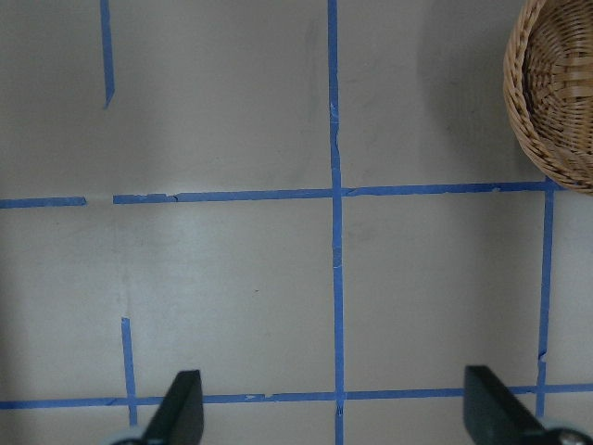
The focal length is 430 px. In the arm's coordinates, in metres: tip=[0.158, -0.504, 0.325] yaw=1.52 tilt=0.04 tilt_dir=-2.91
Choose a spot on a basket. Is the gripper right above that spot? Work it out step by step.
Basket: pixel (548, 59)
Spot straight below the gripper: (313, 258)
Gap right in the image ≈ 0.250 m
Gap up in the image ≈ 0.209 m
Image right, in the arm's axes = (cos(yaw), sin(yaw)) = (cos(1.52), sin(1.52)) = (0.051, 0.999)
Image up, in the arm's axes = (-sin(yaw), cos(yaw)) = (-0.999, 0.051)
Move = gap right · image right + gap up · image up = 0.250 · (0.051, 0.999) + 0.209 · (-0.999, 0.051) = (-0.196, 0.260) m
Goal = tip + move = (0.158, -0.504) + (-0.196, 0.260) = (-0.038, -0.244) m
Distance to move = √((-0.196)² + 0.260²) = 0.326 m
Lined up (within 0.02 m)? 0.326 ≥ 0.02, so no
